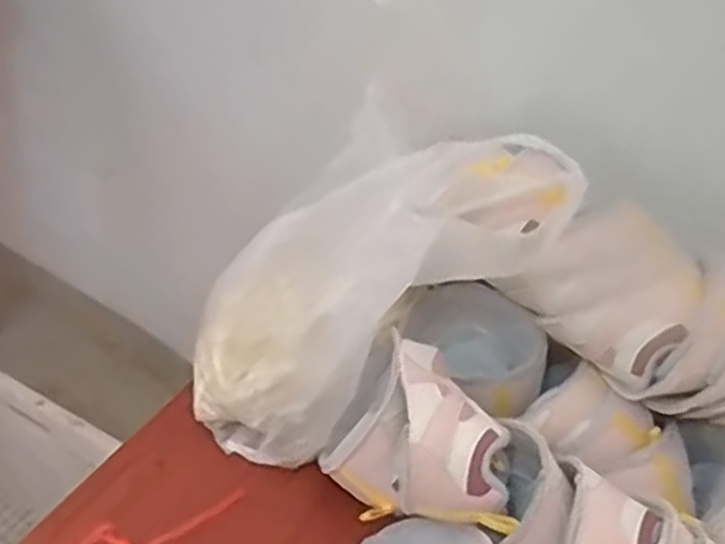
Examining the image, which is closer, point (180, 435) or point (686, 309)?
point (686, 309)

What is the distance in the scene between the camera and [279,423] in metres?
0.59

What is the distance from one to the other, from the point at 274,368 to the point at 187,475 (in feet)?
0.33

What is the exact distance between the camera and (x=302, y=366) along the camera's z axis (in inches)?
22.85

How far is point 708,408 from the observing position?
0.55 metres

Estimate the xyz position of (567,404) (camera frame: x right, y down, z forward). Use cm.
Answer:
(14.4, 9.3, 56.9)

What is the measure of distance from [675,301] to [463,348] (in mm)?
185

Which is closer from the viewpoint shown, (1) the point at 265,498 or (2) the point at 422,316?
(1) the point at 265,498

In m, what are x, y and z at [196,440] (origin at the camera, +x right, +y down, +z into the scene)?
(-0.127, 0.128, 0.620)

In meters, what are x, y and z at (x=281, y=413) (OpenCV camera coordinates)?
(-0.058, 0.101, 0.580)

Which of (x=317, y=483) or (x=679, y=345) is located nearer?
(x=679, y=345)

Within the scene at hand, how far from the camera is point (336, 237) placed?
570mm

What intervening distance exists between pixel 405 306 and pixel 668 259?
21.4 cm

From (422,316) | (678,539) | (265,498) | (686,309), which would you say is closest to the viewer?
(678,539)

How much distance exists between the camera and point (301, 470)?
1.996 ft

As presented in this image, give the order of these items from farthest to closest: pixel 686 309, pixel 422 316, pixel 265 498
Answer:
pixel 422 316 > pixel 265 498 > pixel 686 309

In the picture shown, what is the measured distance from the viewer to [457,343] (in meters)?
0.66

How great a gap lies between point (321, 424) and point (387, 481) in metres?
0.07

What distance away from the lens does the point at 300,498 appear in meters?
0.59

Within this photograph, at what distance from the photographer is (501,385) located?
596mm

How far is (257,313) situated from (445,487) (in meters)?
0.19

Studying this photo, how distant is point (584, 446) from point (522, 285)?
119 millimetres

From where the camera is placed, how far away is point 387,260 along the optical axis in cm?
55.1
